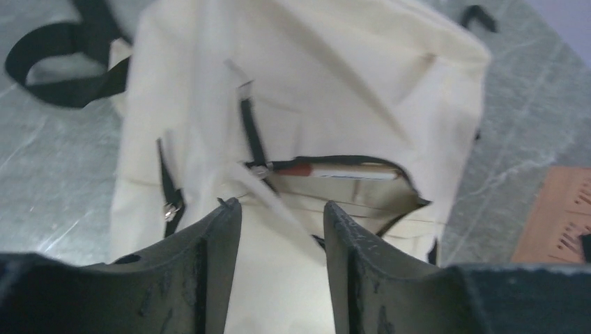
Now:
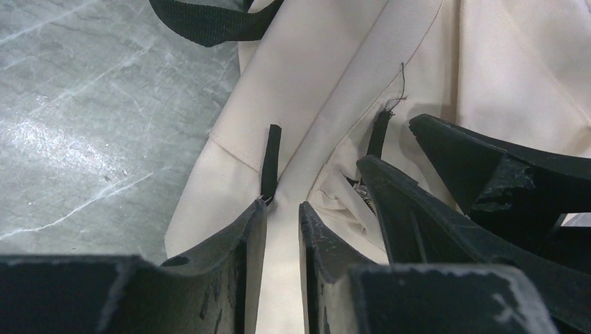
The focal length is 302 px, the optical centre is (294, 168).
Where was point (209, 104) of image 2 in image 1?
[107, 152]
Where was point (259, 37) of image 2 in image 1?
[123, 89]
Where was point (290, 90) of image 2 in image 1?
[155, 118]
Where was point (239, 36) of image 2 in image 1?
[100, 93]
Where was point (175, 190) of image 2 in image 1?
[103, 229]
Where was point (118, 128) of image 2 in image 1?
[37, 193]
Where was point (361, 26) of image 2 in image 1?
[185, 55]
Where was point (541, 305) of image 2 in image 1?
on the gripper
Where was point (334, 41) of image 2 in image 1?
[172, 72]
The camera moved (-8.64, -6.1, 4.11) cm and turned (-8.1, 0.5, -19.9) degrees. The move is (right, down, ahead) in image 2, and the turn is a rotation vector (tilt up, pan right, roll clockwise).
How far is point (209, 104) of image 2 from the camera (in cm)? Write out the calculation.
Same point in image 1: (107, 152)
Lens distortion: small
Corrected for the turn = (107, 152) rotated by (8.1, -0.5, 19.9) degrees = (122, 43)
Parallax in x = 122 - 209 = -87 px
Pixels from centre = 122 - 294 = -172 px
Depth = (focal length * move right - pixels from centre * move ahead) / parallax = (302 * (-8.64) - (-172) * 4.11) / (-87) = (-2609.28 - (-706.92)) / (-87) = -1902.36 / (-87) = 21.9 cm
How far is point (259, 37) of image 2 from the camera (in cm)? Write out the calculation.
Same point in image 1: (123, 89)
Lens distortion: small
Corrected for the turn = (123, 89) rotated by (8.1, -0.5, 19.9) degrees = (156, -17)
Parallax in x = 156 - 259 = -103 px
Pixels from centre = 156 - 294 = -138 px
Depth = (focal length * move right - pixels from centre * move ahead) / parallax = (302 * (-8.64) - (-138) * 4.11) / (-103) = (-2609.28 - (-567.18)) / (-103) = -2042.1 / (-103) = 19.8 cm
